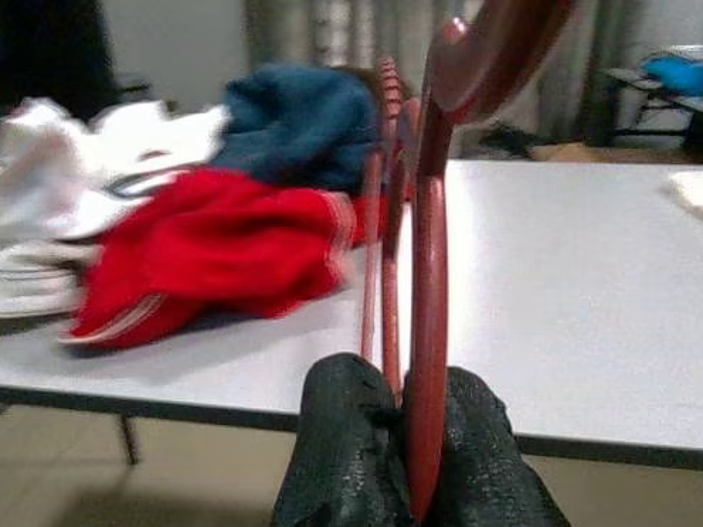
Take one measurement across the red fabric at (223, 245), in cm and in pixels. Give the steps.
True size ≈ 21.9 cm
Edge pixels: (90, 273), (355, 218)
Size in pixels = √((355 - 90)² + (273 - 218)²) = 271 px
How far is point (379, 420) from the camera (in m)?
0.07
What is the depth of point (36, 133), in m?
0.41
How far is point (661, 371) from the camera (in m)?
0.36
